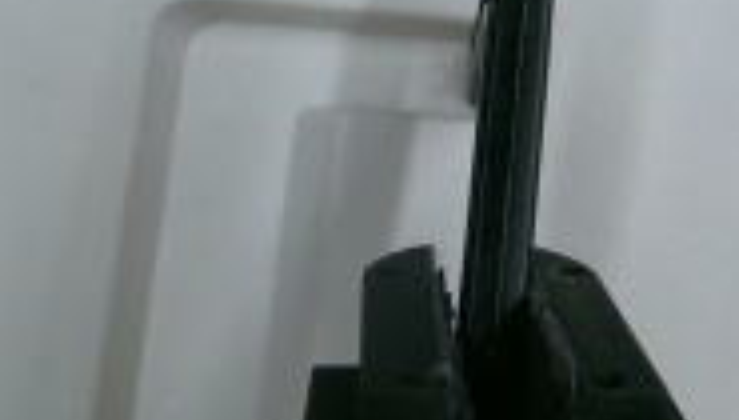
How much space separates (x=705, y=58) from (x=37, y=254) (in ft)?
0.748

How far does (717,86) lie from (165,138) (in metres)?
0.183

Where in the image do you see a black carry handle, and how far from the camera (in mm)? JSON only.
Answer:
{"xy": [505, 138], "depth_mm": 109}

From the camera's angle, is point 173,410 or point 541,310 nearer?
point 541,310

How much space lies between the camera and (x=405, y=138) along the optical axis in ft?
0.936

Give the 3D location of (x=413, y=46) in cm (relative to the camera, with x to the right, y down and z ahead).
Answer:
(1.5, -5.4, 29.2)

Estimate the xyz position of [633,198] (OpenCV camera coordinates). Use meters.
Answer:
(0.086, -0.004, 0.279)

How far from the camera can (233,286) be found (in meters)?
0.280

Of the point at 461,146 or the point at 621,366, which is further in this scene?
the point at 461,146

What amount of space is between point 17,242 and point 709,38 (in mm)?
237

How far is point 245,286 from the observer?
0.280 meters

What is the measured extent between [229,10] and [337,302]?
0.105m

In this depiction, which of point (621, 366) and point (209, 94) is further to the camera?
point (209, 94)

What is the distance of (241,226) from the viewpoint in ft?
0.933

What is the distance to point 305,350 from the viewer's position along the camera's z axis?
0.275m

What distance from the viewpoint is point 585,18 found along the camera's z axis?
0.959ft

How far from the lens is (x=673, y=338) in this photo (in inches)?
10.61

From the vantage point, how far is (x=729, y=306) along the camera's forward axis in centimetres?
27.2
